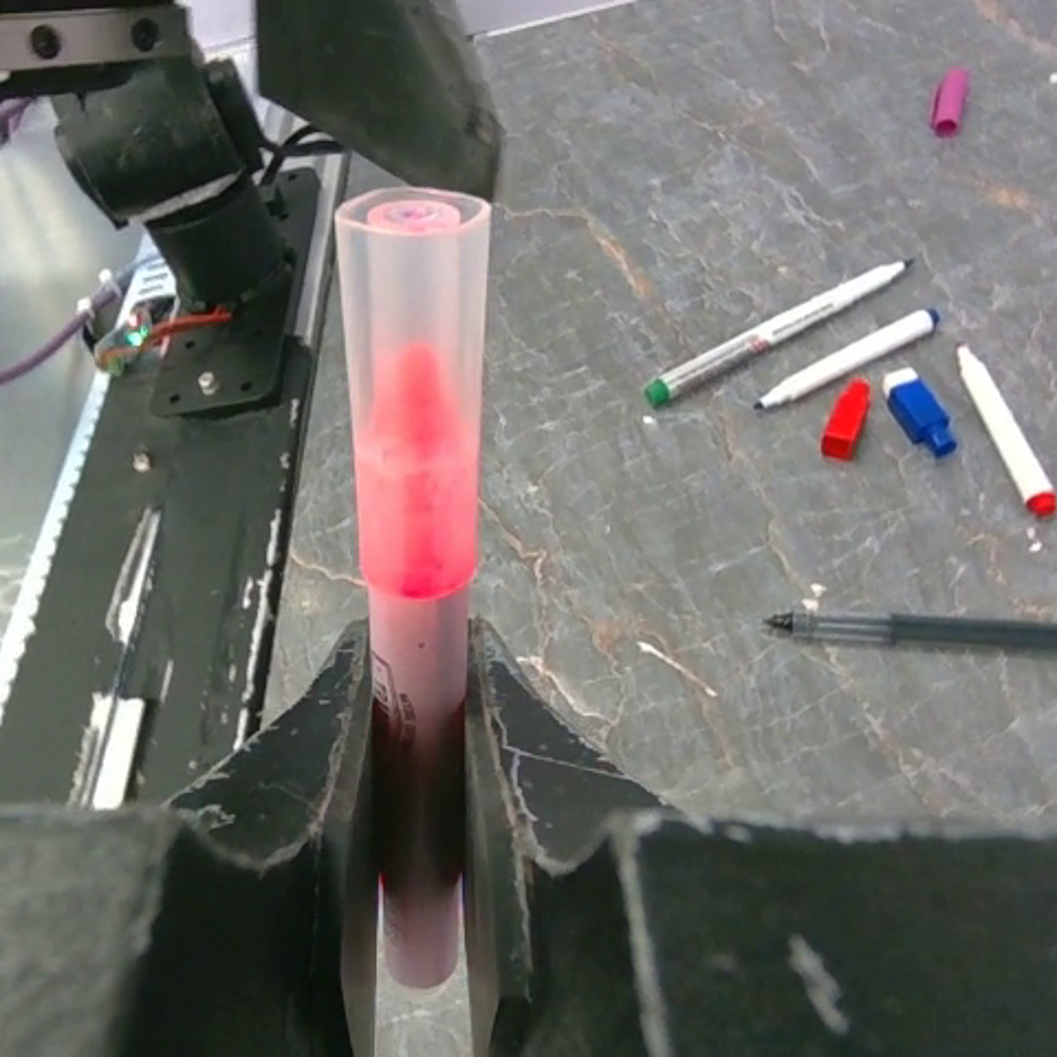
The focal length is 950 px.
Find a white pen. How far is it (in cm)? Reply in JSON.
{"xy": [895, 335], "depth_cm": 39.1}
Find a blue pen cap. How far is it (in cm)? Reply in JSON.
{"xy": [914, 406], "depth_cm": 36.4}
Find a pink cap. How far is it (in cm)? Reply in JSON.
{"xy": [954, 89], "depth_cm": 47.2}
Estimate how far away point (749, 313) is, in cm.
43.0
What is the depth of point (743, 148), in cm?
50.1
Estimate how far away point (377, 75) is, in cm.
15.9
